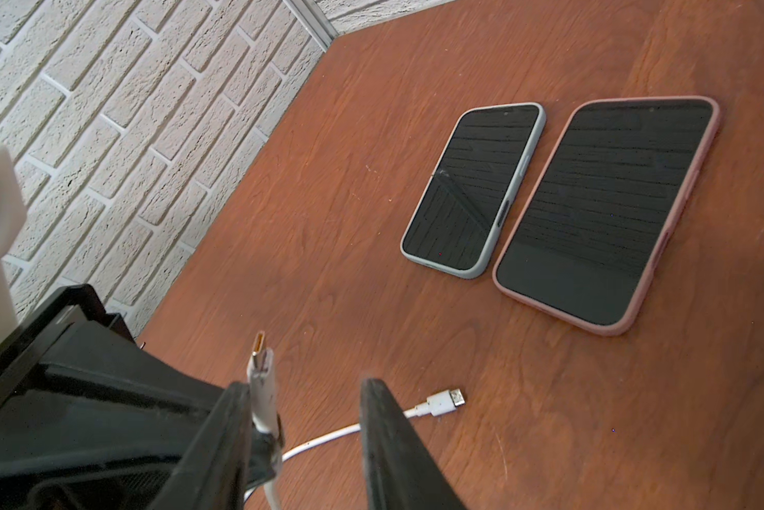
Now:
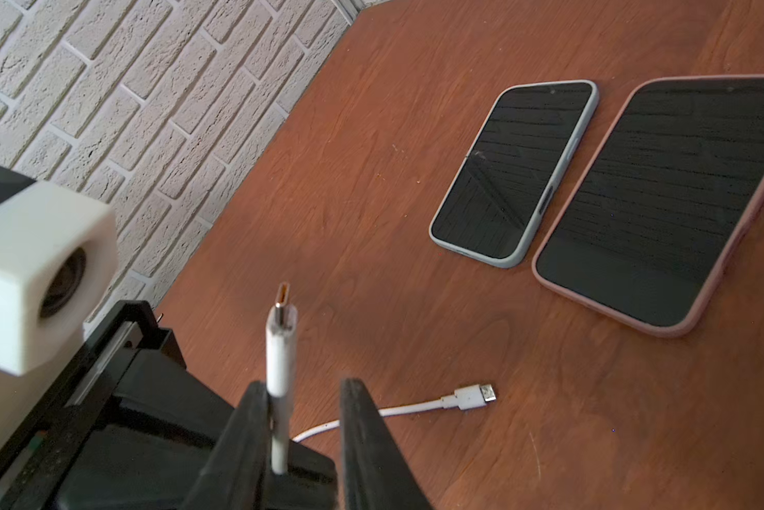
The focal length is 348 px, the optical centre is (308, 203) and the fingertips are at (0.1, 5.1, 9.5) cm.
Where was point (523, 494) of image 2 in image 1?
[492, 494]
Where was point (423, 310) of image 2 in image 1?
[397, 323]
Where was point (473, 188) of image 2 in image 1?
[440, 204]
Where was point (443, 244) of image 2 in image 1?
[414, 258]
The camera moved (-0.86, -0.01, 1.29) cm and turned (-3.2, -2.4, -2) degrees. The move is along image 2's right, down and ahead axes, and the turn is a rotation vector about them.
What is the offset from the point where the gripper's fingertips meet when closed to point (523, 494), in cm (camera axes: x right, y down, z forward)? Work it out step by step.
Same point in image 1: (492, 494)
Lens distortion: small
With the camera's turn undone = (492, 494) rotated by (3.2, 2.4, 2) degrees = (493, 475)
Parallax in x = 493 − 523 = -30 px
Pixels from centre = 493 − 308 = 185 px
Depth = (focal length × move right − pixels from centre × move ahead) / parallax = (348 × (-0.86) − 185 × 1.29) / (-30) = (-299.28 − 238.65) / (-30) = -537.93 / (-30) = 17.9 cm
Right of the camera ≈ 11.1 cm
Down from the camera ≈ 14.0 cm
Offset = (right, down, depth) − fingertips = (11.1, 14.0, 17.9) − (0.1, 5.1, 9.5) = (11.0, 8.9, 8.4) cm
If I closed now, would that point be between the fingertips? no
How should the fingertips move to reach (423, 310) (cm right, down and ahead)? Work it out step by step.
Same point in image 1: (397, 323)
Lens distortion: small
With the camera's turn undone = (397, 323) rotated by (3.2, 2.4, 2) degrees = (407, 306)
Parallax in x = 407 − 423 = -16 px
Pixels from centre = 407 − 308 = 99 px
Depth = (focal length × move right − pixels from centre × move ahead) / parallax = (348 × (-0.86) − 99 × 1.29) / (-16) = (-299.28 − 127.71) / (-16) = -426.99 / (-16) = 26.7 cm
Right of the camera ≈ 8.9 cm
Down from the camera ≈ 7.7 cm
Offset = (right, down, depth) − fingertips = (8.9, 7.7, 26.7) − (0.1, 5.1, 9.5) = (8.8, 2.6, 17.2) cm
If I closed now, would that point be between the fingertips? no
